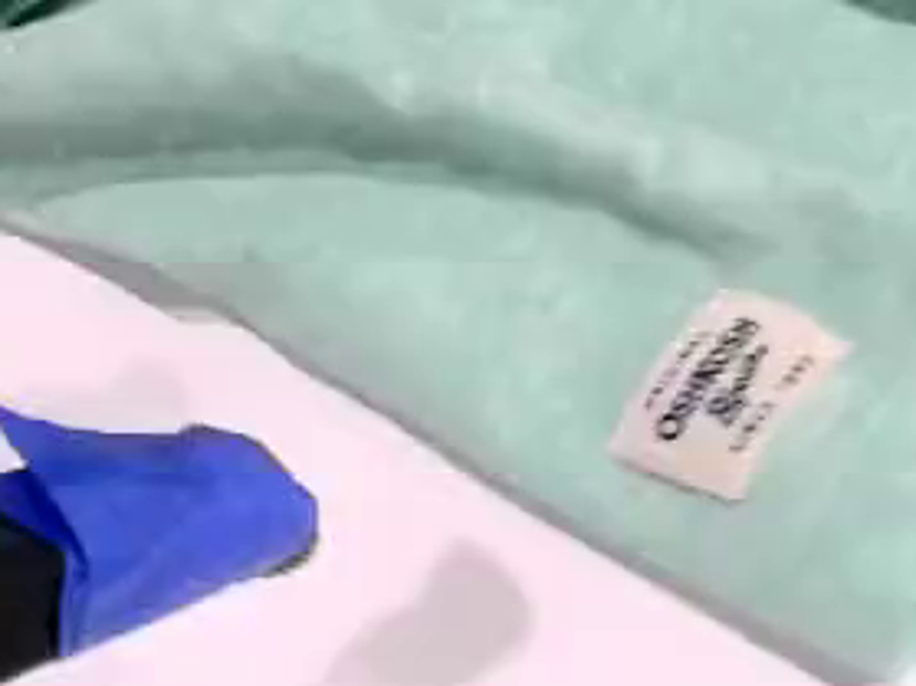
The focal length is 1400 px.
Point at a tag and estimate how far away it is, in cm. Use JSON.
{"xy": [723, 395], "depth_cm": 17.7}
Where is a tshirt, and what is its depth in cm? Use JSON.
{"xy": [628, 149], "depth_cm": 18.7}
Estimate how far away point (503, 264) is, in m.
0.190
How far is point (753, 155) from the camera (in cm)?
18.4
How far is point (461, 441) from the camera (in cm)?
18.4
